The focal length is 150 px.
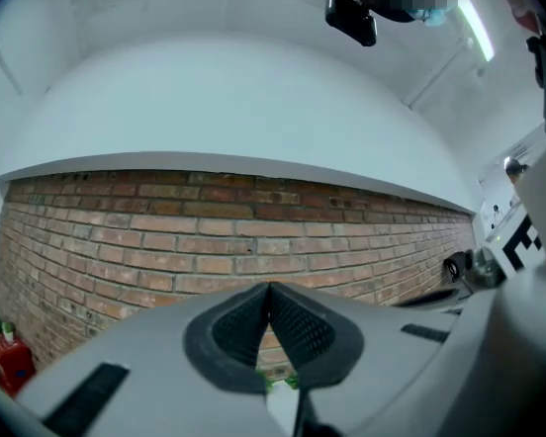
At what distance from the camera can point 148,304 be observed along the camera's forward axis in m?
0.33

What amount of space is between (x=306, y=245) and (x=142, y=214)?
0.56 metres

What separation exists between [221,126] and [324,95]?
58.9cm

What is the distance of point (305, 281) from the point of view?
462 millimetres

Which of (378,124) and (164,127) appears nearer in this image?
(164,127)

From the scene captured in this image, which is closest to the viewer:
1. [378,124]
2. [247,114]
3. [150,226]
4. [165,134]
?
[165,134]

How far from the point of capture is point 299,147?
17.23 inches

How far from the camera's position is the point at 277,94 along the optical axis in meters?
0.51

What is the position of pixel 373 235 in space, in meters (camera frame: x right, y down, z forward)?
(0.442, 0.080, 0.592)

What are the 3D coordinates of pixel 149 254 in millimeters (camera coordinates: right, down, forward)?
(-369, 114, 367)

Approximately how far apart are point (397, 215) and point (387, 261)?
28.4cm

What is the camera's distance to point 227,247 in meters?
0.44

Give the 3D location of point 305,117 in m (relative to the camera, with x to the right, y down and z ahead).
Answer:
(0.127, -0.388, 0.497)

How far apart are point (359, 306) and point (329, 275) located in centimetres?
47.7

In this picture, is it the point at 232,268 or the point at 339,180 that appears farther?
the point at 339,180

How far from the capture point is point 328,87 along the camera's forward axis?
0.65 m

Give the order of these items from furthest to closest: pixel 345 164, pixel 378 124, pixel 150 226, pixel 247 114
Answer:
pixel 378 124 → pixel 345 164 → pixel 247 114 → pixel 150 226

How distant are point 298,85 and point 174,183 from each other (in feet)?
2.36

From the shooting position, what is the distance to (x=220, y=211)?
461 mm

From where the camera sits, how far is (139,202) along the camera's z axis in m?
0.40

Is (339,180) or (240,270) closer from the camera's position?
(240,270)

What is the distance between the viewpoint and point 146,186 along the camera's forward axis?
41.7 centimetres

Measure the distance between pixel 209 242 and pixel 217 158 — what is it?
248mm
